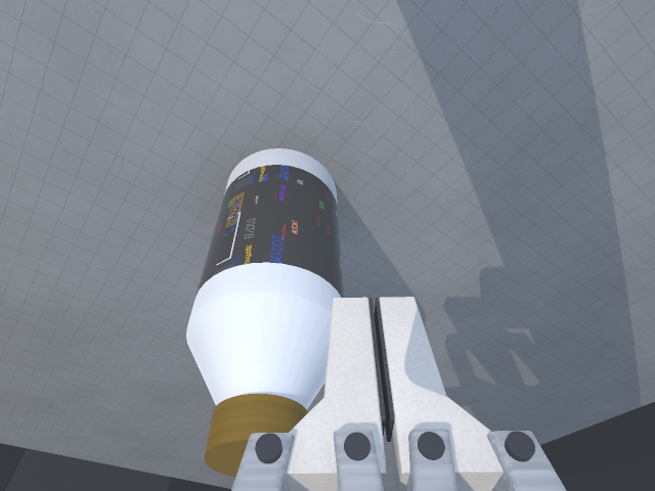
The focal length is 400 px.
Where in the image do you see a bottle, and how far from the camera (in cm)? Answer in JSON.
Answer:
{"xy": [266, 300], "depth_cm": 12.7}

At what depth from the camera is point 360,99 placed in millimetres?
179

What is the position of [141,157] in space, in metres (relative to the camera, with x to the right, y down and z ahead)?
(-0.090, -0.043, 0.196)

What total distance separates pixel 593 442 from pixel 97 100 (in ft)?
8.904

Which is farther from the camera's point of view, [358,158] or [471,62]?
[358,158]

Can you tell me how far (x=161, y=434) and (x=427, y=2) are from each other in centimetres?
43.0

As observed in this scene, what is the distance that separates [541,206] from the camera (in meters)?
0.222

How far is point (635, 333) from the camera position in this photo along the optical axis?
1.011ft

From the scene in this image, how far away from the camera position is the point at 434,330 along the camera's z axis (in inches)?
11.76

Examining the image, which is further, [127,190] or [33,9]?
[127,190]

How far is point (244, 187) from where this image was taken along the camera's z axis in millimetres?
175

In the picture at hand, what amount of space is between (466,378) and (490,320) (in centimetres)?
8.2

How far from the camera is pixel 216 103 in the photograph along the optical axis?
0.586ft

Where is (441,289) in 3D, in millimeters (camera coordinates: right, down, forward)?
(76, 30, 268)

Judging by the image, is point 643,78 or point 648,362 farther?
point 648,362

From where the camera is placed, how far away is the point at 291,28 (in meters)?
0.159

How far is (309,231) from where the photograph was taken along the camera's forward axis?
0.510ft

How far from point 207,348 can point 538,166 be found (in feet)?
0.590
